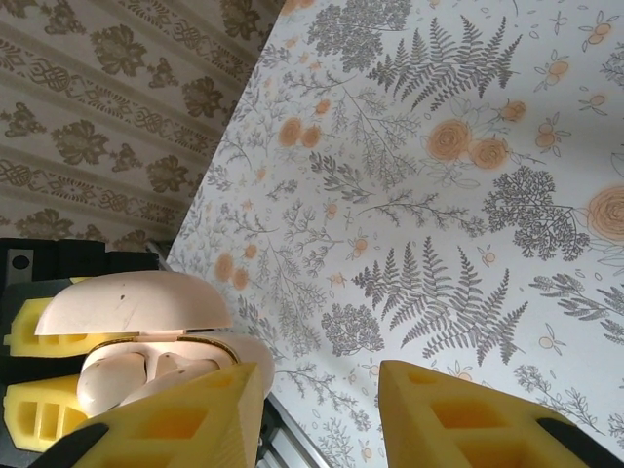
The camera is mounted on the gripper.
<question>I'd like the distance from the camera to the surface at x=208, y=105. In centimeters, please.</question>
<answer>64.1 centimeters.</answer>
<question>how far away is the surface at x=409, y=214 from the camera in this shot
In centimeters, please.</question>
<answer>36.4 centimeters.</answer>
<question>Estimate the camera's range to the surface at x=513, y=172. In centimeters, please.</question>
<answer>31.1 centimeters.</answer>
